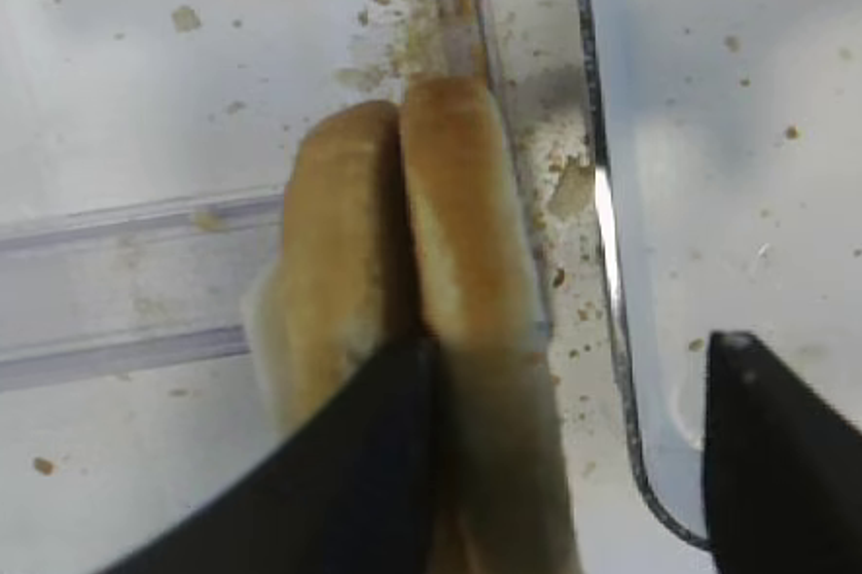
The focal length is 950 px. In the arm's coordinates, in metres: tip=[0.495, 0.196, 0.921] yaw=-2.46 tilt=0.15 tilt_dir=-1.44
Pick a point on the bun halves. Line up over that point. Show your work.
Bun halves: at (458, 403)
Spot straight below the gripper: (574, 402)
Offset right in the picture ≈ -0.015 m
Offset up in the picture ≈ 0.002 m
Picture right, in the arm's axes = (cos(yaw), sin(yaw)) = (cos(-2.46), sin(-2.46)) = (-0.777, -0.630)
Picture up, in the arm's axes = (-sin(yaw), cos(yaw)) = (0.630, -0.777)
Move = offset right × picture right + offset up × picture up = -0.015 × (-0.777, -0.630) + 0.002 × (0.630, -0.777) = (0.013, 0.008) m
New position = tip + move = (0.495, 0.196) + (0.013, 0.008) = (0.508, 0.204) m
Length of the move = √(0.013² + 0.008²) = 0.015 m
Lined up before the move (within 0.02 m)? 0.015 < 0.02, so yes
